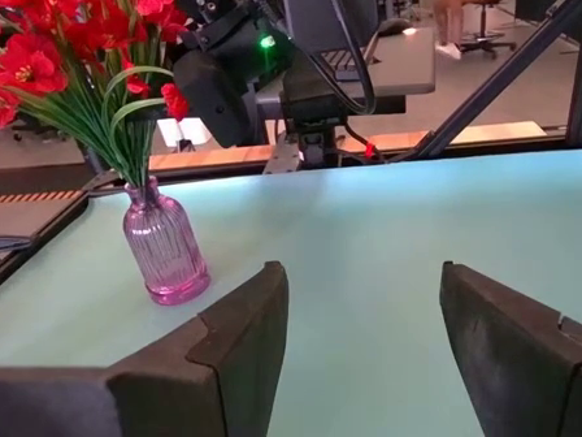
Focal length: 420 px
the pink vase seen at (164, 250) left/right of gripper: left
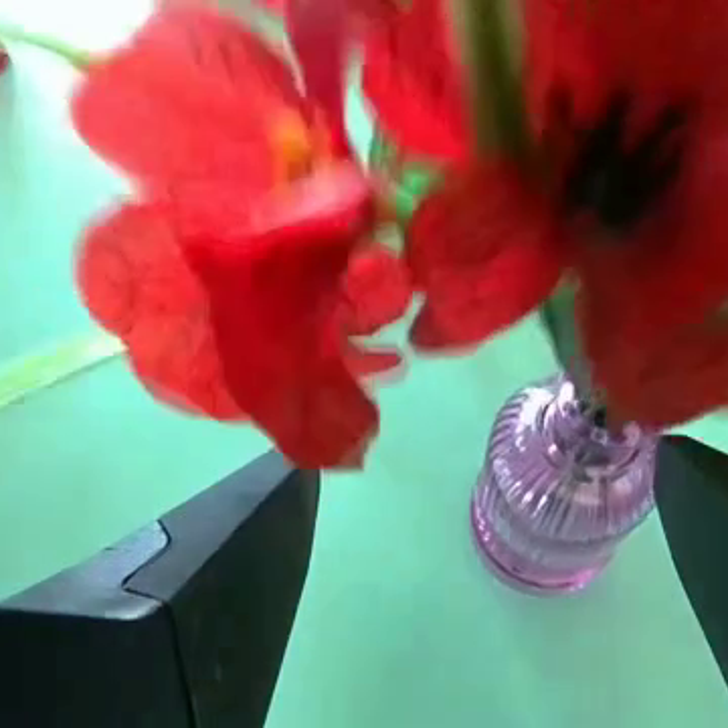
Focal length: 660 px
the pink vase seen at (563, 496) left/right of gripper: right
